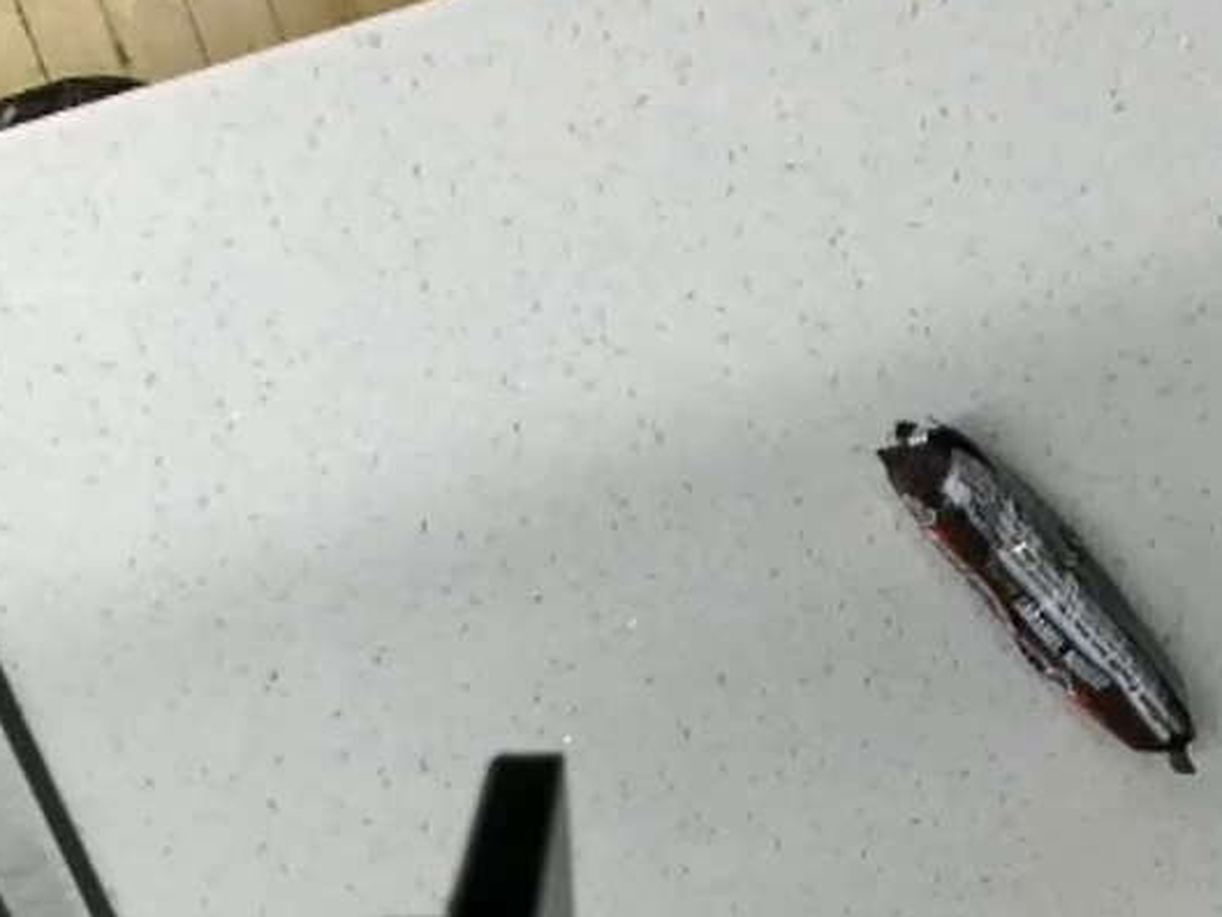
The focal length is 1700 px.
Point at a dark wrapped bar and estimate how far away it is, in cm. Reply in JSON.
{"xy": [1038, 593], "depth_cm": 49.3}
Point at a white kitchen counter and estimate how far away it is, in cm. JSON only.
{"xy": [510, 549], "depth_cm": 49.9}
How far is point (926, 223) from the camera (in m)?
0.476
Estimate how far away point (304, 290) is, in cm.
47.0
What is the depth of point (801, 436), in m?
0.493
